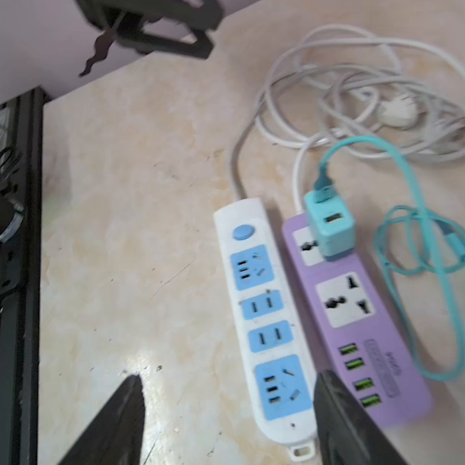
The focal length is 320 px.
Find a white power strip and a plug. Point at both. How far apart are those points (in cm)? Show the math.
White power strip: at (259, 312), depth ≈ 25.9 cm
Plug: at (328, 224), depth ≈ 23.4 cm
Gap across the image ≈ 8.3 cm
Depth gap = 25.9 - 23.4 = 2.5 cm
Distance = sqrt(gap across the image^2 + depth gap^2) = sqrt(8.3^2 + 2.5^2) = 8.7 cm
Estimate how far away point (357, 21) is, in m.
0.476
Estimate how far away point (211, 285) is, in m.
0.313
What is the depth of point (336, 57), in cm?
44.5
